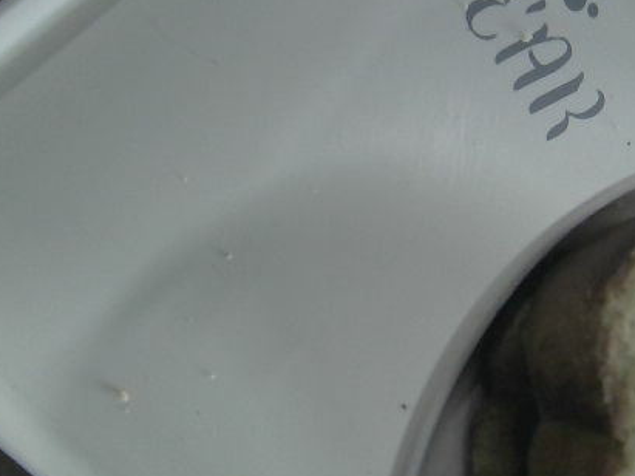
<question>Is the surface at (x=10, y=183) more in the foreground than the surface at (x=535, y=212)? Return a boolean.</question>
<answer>True</answer>
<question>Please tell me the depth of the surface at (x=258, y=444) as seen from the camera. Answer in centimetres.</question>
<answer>21.1</answer>
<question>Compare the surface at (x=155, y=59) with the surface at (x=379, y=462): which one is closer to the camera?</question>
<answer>surface at (x=155, y=59)</answer>
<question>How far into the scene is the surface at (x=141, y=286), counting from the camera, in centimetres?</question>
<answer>19.6</answer>
